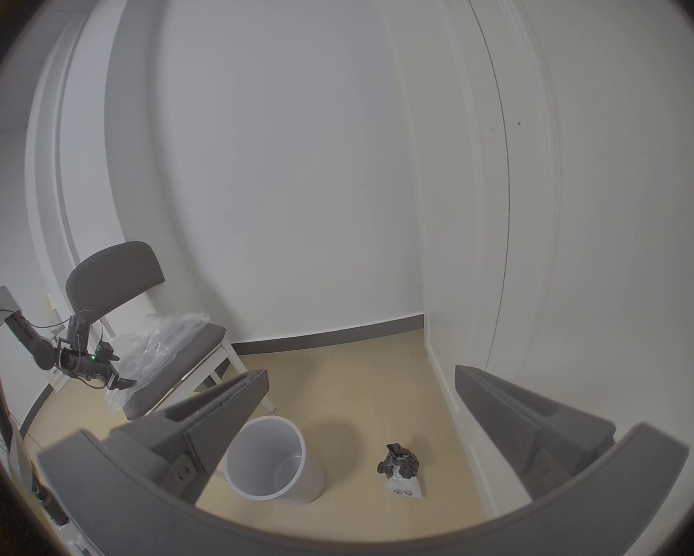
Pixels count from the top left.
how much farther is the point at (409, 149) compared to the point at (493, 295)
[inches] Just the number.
8.6
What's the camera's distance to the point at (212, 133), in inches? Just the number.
24.6
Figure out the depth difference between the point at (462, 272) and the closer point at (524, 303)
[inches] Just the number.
6.2
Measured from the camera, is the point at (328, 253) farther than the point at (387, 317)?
nope
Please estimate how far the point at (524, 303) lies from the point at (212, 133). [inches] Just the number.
42.4
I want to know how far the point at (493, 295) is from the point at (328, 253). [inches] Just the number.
26.3
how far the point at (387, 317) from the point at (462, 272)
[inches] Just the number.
26.1
